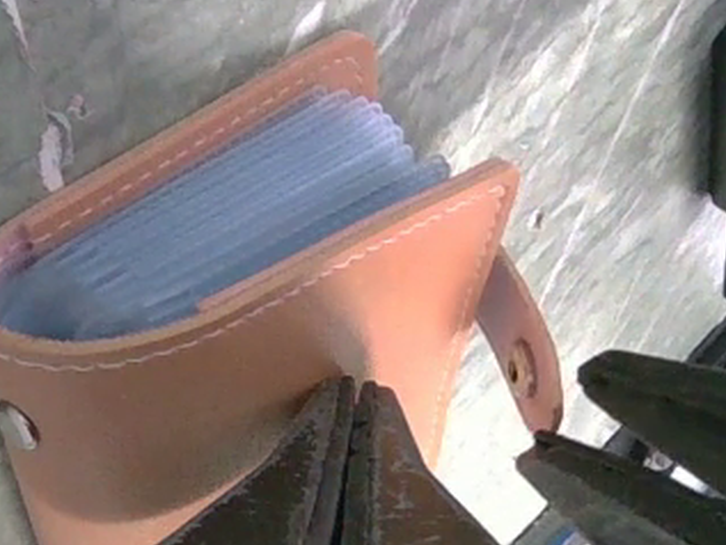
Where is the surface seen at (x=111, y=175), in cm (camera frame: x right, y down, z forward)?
(-3.1, -1.2, 12.3)

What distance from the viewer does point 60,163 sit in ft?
0.393

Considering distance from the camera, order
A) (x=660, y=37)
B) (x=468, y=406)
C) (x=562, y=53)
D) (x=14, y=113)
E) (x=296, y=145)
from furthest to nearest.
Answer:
(x=468, y=406) > (x=660, y=37) > (x=562, y=53) > (x=296, y=145) > (x=14, y=113)

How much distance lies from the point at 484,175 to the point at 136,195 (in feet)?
0.159

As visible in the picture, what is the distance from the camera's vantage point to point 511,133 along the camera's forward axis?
20.6 centimetres

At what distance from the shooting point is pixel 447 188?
13.8cm

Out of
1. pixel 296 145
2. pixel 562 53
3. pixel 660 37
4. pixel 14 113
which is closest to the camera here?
pixel 14 113

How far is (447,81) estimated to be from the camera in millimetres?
176

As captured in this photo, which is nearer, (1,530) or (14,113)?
(14,113)

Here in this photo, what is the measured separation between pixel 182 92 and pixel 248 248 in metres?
0.022

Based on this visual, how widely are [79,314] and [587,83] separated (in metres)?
0.140

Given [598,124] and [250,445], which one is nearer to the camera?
[250,445]

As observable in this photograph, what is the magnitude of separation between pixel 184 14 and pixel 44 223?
0.030 metres

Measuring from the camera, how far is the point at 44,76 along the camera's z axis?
0.111 meters

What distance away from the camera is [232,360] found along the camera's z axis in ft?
0.405

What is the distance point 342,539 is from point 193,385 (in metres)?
0.039

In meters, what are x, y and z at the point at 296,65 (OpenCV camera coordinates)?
(-0.009, -0.029, 0.139)

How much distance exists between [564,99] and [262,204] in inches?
4.19

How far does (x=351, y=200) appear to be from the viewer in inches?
5.40

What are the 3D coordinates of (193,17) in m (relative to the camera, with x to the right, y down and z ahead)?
(-0.021, -0.031, 0.122)

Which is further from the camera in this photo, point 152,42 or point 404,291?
point 404,291

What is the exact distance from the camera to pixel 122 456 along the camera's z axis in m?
0.125

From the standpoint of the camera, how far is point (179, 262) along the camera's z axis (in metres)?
0.125
